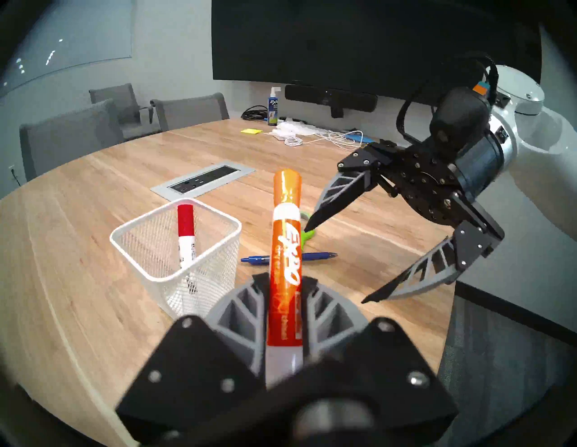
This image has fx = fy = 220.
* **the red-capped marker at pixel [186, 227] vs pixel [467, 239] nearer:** pixel [467, 239]
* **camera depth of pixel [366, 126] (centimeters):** 106.8
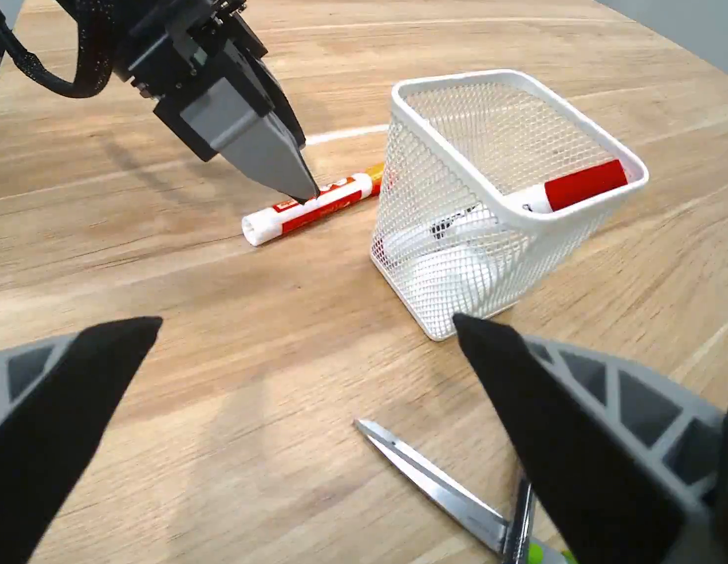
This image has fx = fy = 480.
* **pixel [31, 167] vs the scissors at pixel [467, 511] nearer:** scissors at pixel [467, 511]
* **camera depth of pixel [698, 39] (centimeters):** 216.0
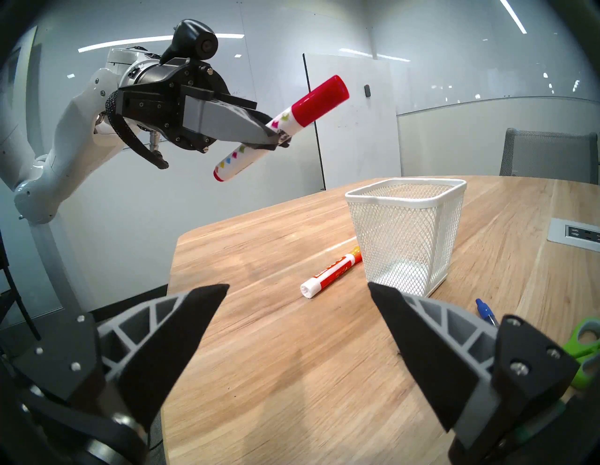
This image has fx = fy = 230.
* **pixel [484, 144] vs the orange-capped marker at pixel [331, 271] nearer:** orange-capped marker at pixel [331, 271]
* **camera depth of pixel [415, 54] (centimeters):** 229.8
